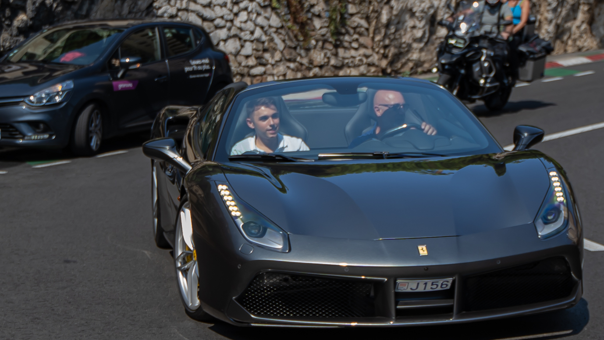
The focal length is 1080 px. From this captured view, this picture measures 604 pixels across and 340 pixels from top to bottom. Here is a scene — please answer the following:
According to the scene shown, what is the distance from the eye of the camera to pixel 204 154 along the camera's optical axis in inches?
247

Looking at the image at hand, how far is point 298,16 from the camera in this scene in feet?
69.2

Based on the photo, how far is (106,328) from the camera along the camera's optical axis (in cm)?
577

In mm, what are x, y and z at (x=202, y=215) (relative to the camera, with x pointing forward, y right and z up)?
(5466, -498, -226)

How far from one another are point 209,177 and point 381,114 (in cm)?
132

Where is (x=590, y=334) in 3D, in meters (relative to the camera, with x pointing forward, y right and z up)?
(5.39, 1.46, -0.84)

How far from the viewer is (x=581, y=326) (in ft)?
18.2

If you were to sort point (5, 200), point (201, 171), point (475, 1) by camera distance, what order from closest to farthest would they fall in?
point (201, 171) → point (5, 200) → point (475, 1)

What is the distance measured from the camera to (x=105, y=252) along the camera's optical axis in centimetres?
770

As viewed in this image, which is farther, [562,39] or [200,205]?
[562,39]

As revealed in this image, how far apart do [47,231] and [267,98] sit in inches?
110

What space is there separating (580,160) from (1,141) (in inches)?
259

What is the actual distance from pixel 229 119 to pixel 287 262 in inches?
65.7

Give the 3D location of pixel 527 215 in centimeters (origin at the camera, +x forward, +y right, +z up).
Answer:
(524, 111, -22)

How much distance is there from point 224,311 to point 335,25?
54.9 feet

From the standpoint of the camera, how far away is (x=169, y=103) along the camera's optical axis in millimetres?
14217

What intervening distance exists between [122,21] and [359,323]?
1011 centimetres

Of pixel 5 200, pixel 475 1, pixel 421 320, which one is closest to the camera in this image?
pixel 421 320

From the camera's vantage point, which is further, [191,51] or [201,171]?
[191,51]

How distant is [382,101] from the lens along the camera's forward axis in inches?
260

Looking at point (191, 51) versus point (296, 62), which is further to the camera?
point (296, 62)

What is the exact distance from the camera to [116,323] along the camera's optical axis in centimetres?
584

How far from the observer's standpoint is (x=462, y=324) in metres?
5.25
